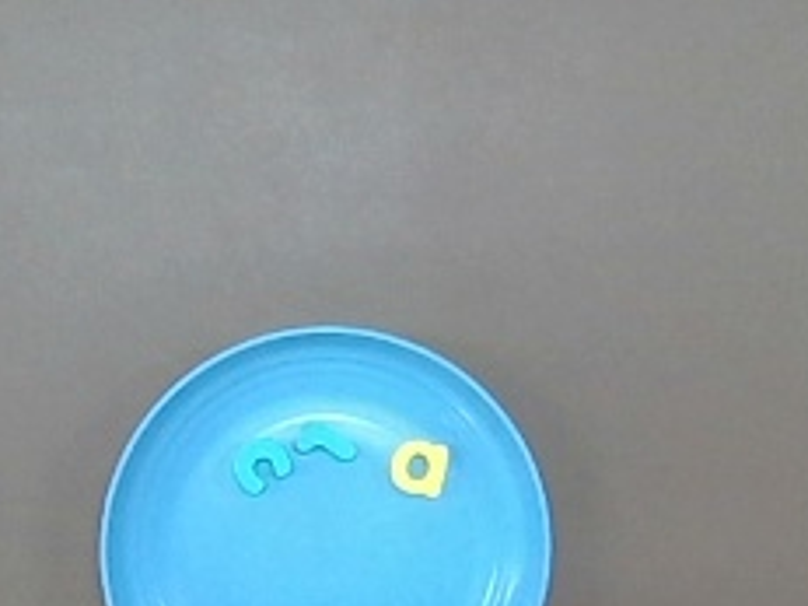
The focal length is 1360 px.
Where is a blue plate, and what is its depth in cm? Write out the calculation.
Pixel: (330, 516)
Edge pixels: (103, 548), (550, 548)
Apparent size = 550 - 103 = 447 px
True size ≈ 19.8 cm
Distance from the camera = focal length · true size / apparent size = 1360 · 19.8 / 447 = 60.2 cm
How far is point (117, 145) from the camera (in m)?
0.598
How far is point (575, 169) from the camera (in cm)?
61.6
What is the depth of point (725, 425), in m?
0.633
